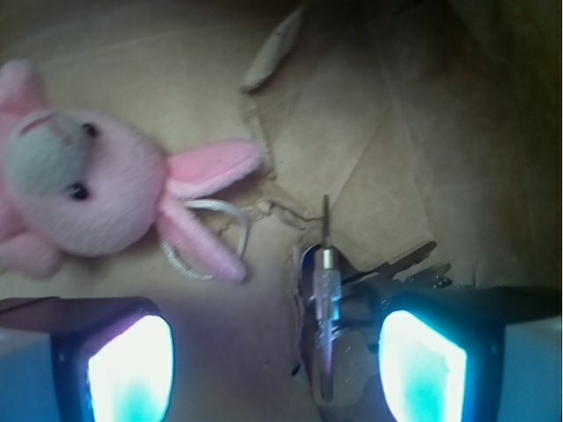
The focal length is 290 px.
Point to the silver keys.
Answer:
(352,303)

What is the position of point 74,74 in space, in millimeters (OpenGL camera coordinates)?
(-63, 46, -89)

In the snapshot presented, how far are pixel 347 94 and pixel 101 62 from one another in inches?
3.23

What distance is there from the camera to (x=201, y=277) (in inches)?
3.62

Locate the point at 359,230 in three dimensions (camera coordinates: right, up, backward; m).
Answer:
(0.031, -0.005, -0.099)

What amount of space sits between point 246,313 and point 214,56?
0.086m

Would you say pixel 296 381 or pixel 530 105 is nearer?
pixel 530 105

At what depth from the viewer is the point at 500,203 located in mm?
88

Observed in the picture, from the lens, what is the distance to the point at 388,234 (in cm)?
9.9

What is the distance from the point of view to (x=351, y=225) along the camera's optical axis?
0.098 meters

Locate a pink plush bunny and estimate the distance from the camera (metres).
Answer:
(88,189), 0.061 metres

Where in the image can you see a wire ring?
(244, 230)

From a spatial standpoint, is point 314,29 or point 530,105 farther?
point 314,29

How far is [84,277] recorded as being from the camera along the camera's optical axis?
8.7 centimetres

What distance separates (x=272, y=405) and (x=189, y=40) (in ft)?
0.408

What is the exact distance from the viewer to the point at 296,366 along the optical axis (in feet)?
0.312

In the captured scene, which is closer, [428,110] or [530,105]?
[530,105]

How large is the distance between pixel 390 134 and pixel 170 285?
89 millimetres

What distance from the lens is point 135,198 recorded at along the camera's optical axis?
0.069m

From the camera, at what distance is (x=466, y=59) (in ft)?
0.277
